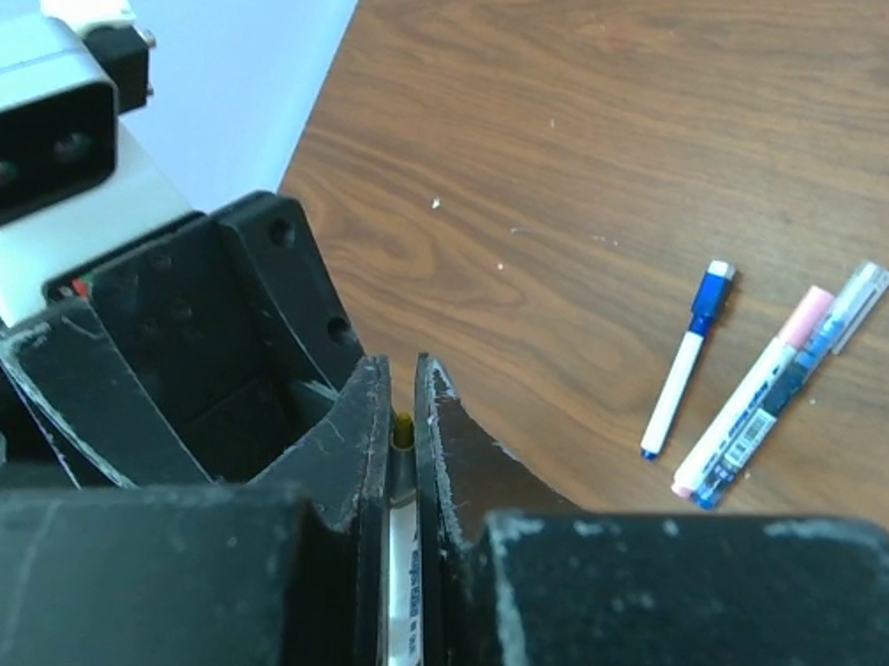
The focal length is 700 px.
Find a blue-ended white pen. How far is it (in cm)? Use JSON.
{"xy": [711, 295], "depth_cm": 35.7}
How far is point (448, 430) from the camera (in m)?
0.100
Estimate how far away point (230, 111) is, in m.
0.679
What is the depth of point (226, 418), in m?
0.188
